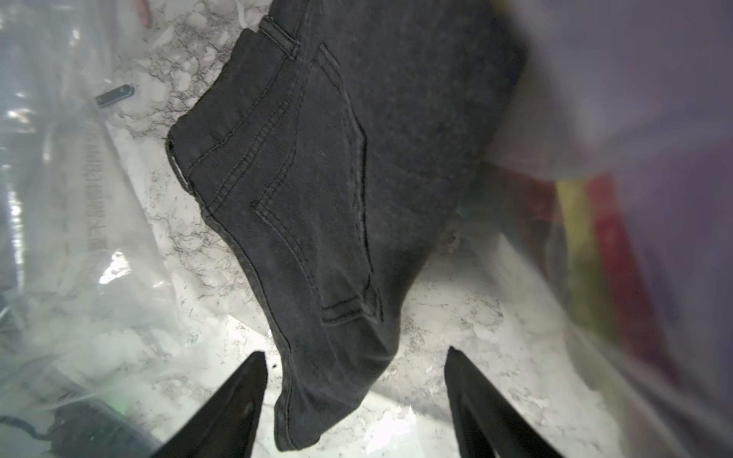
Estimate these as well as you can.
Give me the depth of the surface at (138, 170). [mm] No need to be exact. The depth is 322 mm.
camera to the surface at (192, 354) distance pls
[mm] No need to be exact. The depth is 262 mm.
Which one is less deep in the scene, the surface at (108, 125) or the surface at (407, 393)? The surface at (407, 393) is closer.
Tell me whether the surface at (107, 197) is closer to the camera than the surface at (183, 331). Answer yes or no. no
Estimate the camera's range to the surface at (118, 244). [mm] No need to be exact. The camera is 322 mm from the surface at (118, 244).
